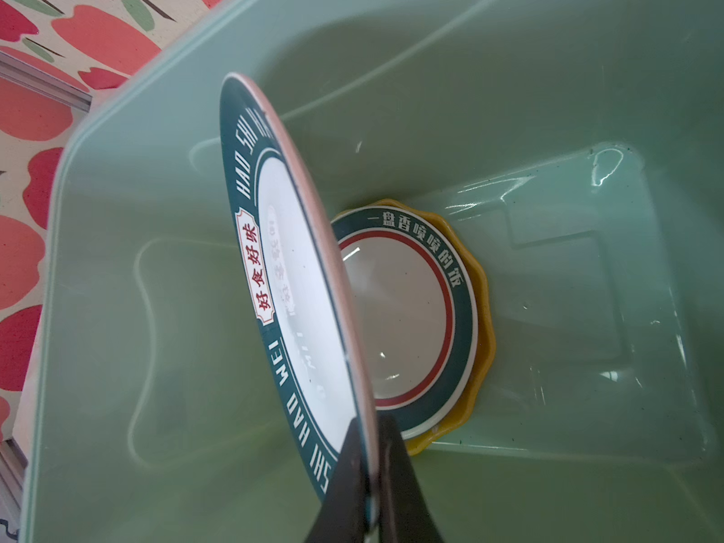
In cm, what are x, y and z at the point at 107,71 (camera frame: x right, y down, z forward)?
(-45.7, -33.7, 54.6)

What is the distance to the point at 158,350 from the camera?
0.216 m

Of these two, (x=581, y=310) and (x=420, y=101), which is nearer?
(x=420, y=101)

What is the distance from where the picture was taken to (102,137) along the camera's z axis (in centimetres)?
17.6

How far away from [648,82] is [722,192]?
62mm

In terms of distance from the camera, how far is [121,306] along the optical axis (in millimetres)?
201

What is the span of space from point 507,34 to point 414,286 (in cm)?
15.9

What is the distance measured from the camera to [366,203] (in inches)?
11.02

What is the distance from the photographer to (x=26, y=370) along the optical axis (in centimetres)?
72.7

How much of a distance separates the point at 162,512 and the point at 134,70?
61.6 centimetres

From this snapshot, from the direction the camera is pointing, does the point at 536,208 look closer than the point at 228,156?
No

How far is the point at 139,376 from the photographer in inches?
8.05

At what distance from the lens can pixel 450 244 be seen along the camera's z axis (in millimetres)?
232

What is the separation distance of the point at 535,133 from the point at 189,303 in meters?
0.273

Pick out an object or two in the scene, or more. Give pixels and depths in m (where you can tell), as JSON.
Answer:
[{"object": "banded-rim plate", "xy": [403, 320]}, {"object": "yellow scalloped plate", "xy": [483, 339], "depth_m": 0.218}]

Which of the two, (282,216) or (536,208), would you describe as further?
(536,208)

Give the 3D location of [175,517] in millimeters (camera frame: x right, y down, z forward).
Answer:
(-118, 146, 202)

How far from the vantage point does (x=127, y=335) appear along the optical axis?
202 millimetres
